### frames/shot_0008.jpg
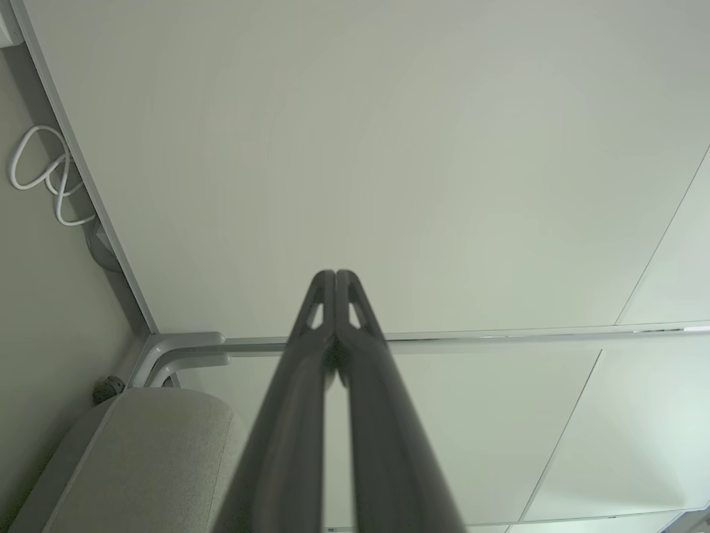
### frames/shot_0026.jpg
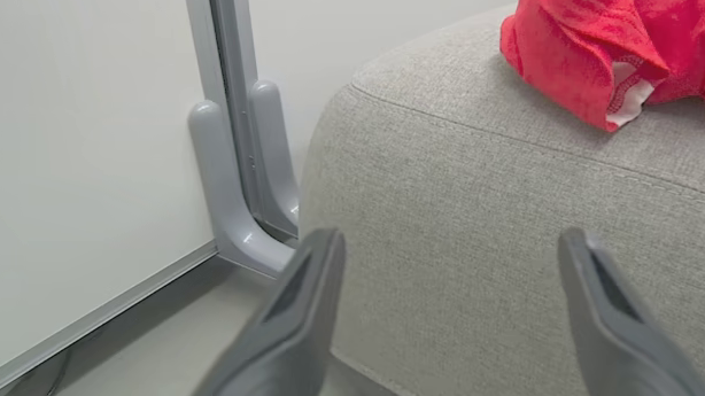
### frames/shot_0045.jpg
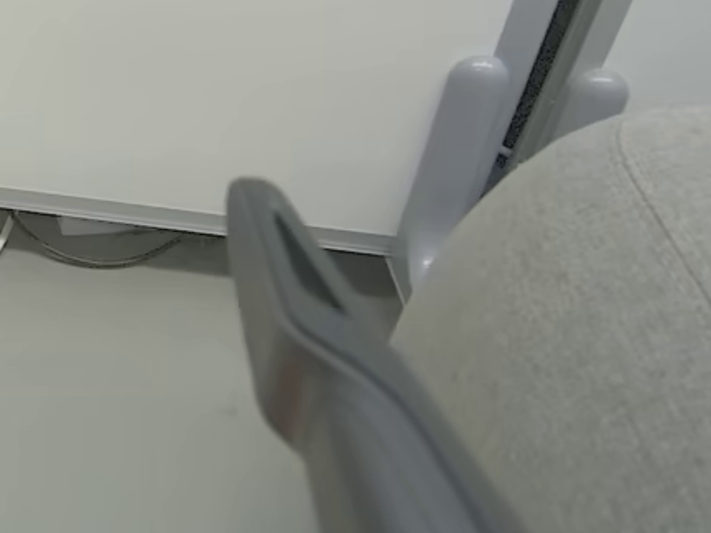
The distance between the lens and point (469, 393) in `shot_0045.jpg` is 12.4 inches.
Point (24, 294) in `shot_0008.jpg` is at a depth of 23.3 inches.
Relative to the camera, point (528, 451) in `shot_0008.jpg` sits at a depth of 48.1 inches.
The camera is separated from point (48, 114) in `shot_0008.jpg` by 25.4 inches.
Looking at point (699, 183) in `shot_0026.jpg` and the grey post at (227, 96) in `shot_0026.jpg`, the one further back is the grey post at (227, 96) in `shot_0026.jpg`.
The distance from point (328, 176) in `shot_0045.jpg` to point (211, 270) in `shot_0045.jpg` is 5.9 inches.
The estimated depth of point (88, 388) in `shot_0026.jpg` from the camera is 24.7 inches.
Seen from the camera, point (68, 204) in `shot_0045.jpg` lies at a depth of 24.9 inches.
